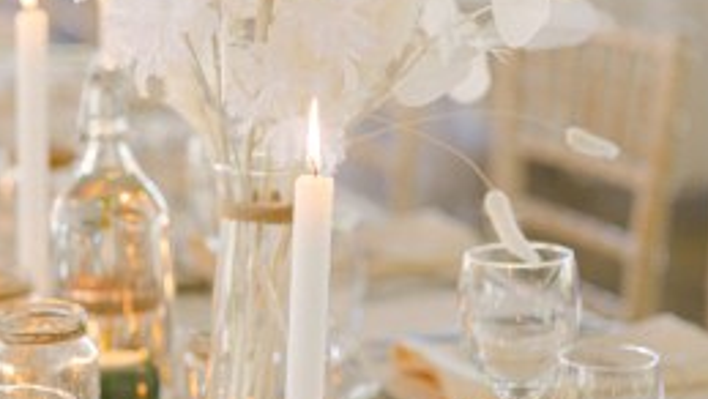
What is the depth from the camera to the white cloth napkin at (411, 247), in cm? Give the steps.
Edges: (360, 236), (475, 236)
Physical size parallel to the image plane ≈ 13.2 cm
Size in the image = 475 - 360 = 115 px
Focal length ≈ 2330 px
Distance from the camera = focal length × physical size / size in the image = 2330 × 13.2 / 115 = 267.4 cm
